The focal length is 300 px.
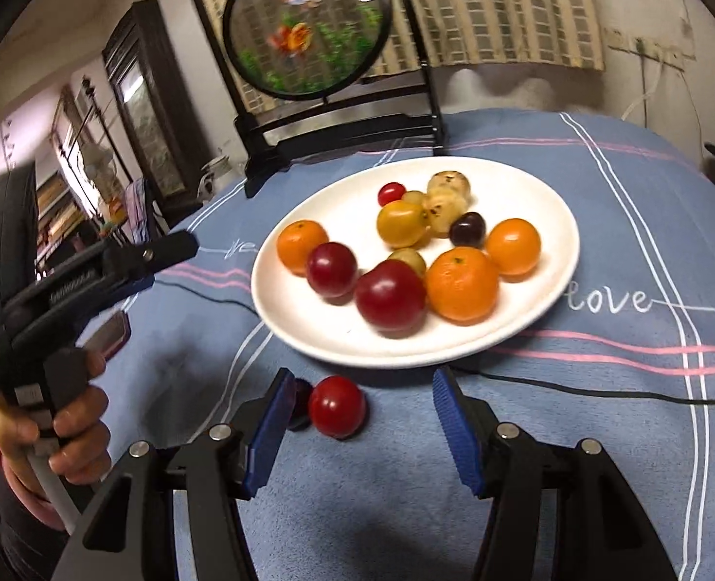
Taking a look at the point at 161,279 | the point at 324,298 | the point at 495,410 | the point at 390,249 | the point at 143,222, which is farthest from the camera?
the point at 143,222

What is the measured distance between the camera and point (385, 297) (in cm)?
16.0

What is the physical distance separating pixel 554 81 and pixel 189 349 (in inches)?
45.45

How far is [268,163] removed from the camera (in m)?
0.52

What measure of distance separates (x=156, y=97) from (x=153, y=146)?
0.33 meters

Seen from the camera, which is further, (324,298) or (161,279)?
(161,279)

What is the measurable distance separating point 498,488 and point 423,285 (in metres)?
0.12

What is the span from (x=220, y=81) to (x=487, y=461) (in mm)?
1636

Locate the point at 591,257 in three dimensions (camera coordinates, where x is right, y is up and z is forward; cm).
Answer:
(17.3, 2.5, 17.1)

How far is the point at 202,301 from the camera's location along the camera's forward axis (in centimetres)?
28.8

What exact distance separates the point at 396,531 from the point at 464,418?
0.250ft

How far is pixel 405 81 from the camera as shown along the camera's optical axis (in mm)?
804

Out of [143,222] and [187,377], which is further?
[143,222]

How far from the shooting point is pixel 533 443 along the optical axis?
0.209ft

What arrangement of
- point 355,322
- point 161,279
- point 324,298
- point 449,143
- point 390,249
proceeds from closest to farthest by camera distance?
point 355,322 < point 324,298 < point 390,249 < point 161,279 < point 449,143

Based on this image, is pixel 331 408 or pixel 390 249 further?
pixel 390 249

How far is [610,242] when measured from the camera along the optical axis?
6.77 inches

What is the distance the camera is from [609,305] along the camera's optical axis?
141 mm

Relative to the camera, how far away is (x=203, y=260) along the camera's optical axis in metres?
0.36

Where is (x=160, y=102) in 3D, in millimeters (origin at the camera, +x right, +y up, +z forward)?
(-986, 942, 1025)

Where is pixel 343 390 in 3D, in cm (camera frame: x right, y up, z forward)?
(-0.7, -5.0, 14.4)

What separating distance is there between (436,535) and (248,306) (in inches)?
8.63

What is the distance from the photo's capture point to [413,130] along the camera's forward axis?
15.86 inches
